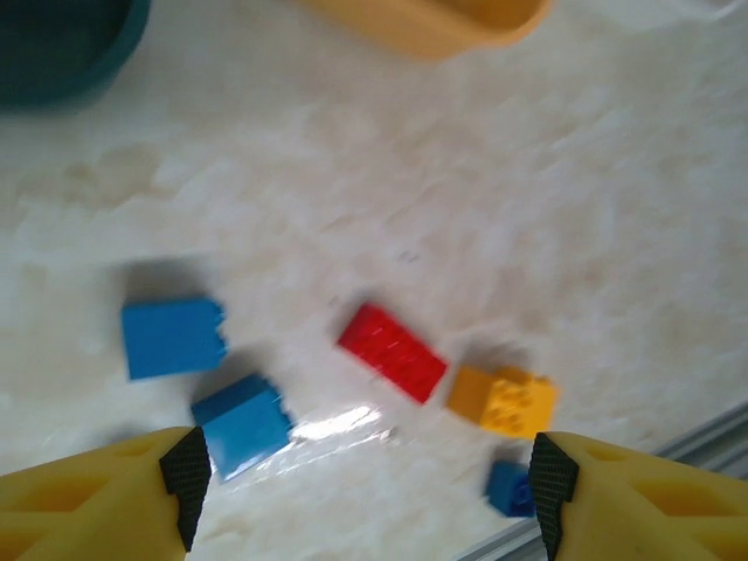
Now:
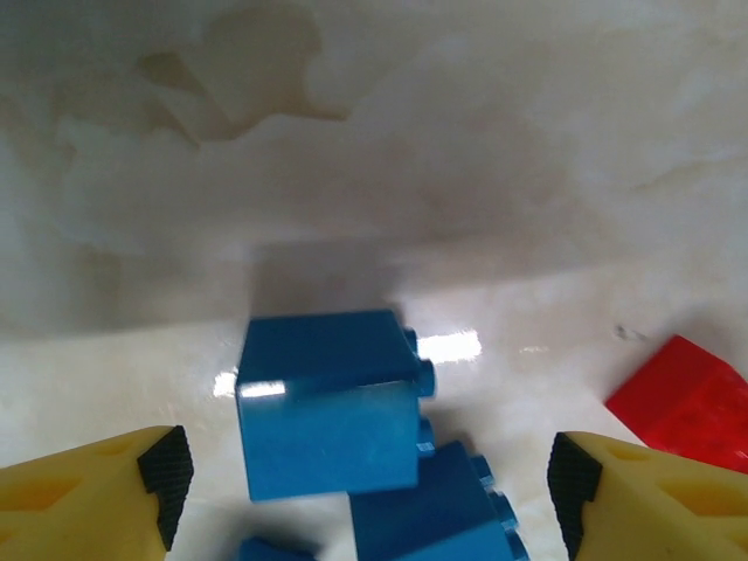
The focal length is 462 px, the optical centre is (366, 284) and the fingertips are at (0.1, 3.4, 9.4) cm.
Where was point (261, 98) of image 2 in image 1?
[129, 188]
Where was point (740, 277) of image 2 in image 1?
[387, 269]
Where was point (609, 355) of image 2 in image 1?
[330, 315]
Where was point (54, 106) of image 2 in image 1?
[18, 190]
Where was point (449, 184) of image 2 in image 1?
[228, 226]
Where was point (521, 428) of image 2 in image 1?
[292, 363]
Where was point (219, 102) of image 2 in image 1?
[107, 189]
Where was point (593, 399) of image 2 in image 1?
[329, 343]
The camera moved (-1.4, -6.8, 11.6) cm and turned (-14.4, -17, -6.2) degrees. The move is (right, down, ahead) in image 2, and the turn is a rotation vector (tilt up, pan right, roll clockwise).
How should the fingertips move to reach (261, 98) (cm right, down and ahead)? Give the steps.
Match in image 1: (129, 188)
Lens distortion: small
Without the rotation = (129, 188) rotated by (14.4, 17, 6.2) degrees = (288, 55)
Parallax in y = 55 - 98 = -43 px
Pixels from centre = 55 - 284 = -229 px
Depth = (focal length * move down - pixels from centre * move ahead) / parallax = (462 * (-6.8) - (-229) * 11.6) / (-43) = (-3141.6 - (-2656.4)) / (-43) = -485.2 / (-43) = 11.3 cm
Right of the camera = (x - centre x) * depth / focal length = (261 - 366) * 11.3 / 462 = -2.6 cm
Down from the camera = (y - centre y) * depth / focal length = (98 - 284) * 11.3 / 462 = -4.5 cm
Offset = (right, down, depth) - fingertips = (-2.6, -4.5, 11.3) - (0.1, 3.4, 9.4) = (-2.7, -7.9, 1.9) cm
Between the fingers? no
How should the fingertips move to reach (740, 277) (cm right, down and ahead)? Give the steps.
Match in image 1: (387, 269)
Lens distortion: small
Without the rotation = (387, 269) rotated by (14.4, 17, 6.2) degrees = (544, 154)
Parallax in x = 544 - 740 = -196 px
Pixels from centre = 544 - 366 = 178 px
Depth = (focal length * move right - pixels from centre * move ahead) / parallax = (462 * (-1.4) - 178 * 11.6) / (-196) = (-646.8 - 2064.8) / (-196) = -2711.6 / (-196) = 13.8 cm
Right of the camera ~ 11.4 cm
Down from the camera ~ -0.2 cm
Offset = (right, down, depth) - fingertips = (11.4, -0.2, 13.8) - (0.1, 3.4, 9.4) = (11.3, -3.6, 4.4) cm
Between the fingers? no
